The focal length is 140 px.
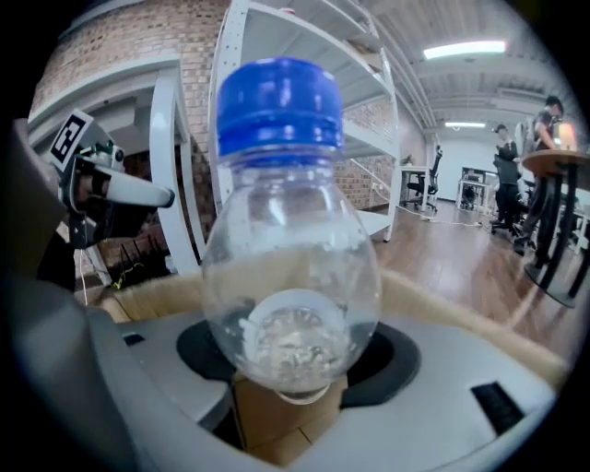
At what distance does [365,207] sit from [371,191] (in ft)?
0.81

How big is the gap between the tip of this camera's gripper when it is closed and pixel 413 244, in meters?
1.08

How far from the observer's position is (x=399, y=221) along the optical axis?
4.331ft

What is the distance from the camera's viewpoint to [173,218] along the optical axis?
259 millimetres

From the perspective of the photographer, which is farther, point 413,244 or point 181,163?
point 413,244

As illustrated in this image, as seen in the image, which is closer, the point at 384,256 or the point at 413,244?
the point at 384,256

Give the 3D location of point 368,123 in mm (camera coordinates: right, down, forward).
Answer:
(925, -1408, 1383)

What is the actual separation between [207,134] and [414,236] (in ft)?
5.36

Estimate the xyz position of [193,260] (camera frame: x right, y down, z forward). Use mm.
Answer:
(-275, 73, 321)

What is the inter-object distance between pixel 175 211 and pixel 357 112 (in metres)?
1.94

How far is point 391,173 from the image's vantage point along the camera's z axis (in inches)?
77.71

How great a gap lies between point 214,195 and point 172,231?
1.813 ft

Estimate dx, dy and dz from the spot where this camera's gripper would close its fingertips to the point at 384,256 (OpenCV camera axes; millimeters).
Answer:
(505, 79, 590)

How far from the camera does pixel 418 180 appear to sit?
2019 millimetres

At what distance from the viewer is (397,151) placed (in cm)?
67.4

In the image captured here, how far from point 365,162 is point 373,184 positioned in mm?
347

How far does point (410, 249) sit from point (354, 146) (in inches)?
28.51

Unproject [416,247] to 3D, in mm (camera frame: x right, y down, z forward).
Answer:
(810, 96, 763)

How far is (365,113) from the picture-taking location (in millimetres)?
1319

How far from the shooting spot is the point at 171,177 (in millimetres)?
231

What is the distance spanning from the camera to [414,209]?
1.94m

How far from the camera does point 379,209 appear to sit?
6.222 feet

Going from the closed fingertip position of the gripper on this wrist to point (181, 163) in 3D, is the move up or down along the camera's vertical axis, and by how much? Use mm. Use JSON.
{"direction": "up", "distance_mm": 430}
